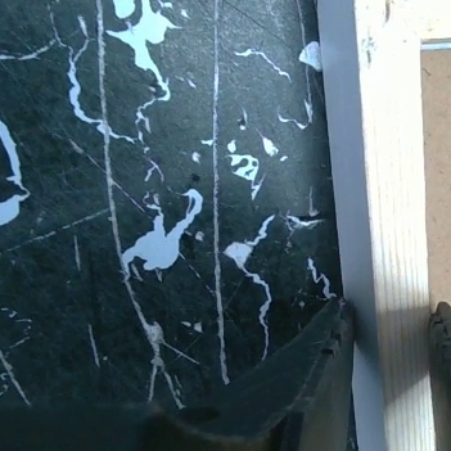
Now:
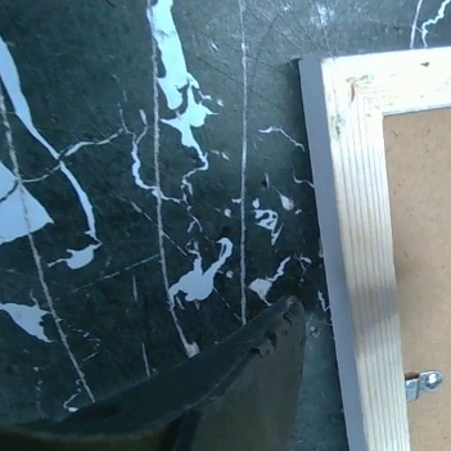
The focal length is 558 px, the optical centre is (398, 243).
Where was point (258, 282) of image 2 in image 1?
[236, 246]
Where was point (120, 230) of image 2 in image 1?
[55, 177]
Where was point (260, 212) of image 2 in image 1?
[237, 158]
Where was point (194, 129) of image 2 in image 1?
[151, 46]
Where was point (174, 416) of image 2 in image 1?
on the gripper
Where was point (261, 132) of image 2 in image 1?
[237, 56]
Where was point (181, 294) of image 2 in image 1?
[138, 262]
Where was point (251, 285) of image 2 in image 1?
[226, 251]
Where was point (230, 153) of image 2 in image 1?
[198, 80]
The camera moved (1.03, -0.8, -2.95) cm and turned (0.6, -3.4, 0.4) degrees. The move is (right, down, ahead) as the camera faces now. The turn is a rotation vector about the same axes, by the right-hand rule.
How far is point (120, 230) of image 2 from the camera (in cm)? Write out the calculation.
In image 1: (55, 177)
Lens distortion: too large to triangulate
Estimated depth ≈ 14.3 cm
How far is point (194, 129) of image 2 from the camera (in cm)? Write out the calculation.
In image 1: (151, 46)
Lens distortion: small
Corrected for the turn = (151, 46) rotated by (-0.6, 3.4, -0.4) degrees = (189, 59)
Disparity in y = 59 − 129 = -70 px
Pixels from centre = 59 − 243 = -184 px
Depth = (focal length × move down − pixels from centre × move ahead) / disparity = (558 × (-0.8) − (-184) × (-2.95)) / (-70) = (-446.4 − 542.8) / (-70) = -989.2 / (-70) = 14.1 cm
